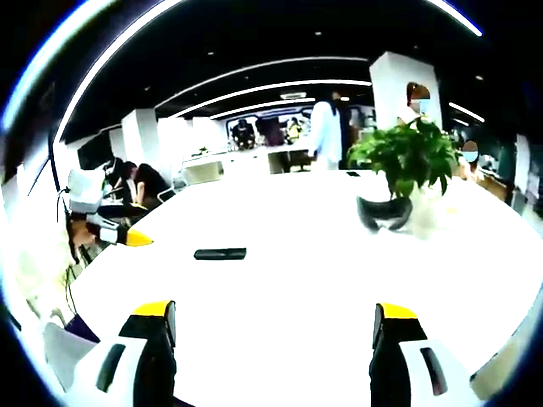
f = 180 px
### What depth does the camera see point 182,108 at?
3.68m.

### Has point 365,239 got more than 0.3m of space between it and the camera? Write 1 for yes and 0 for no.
1

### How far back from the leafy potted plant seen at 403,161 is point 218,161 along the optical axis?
2.56m.

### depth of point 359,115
3.19m.

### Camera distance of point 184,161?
3.01m.

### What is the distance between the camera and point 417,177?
0.35m.

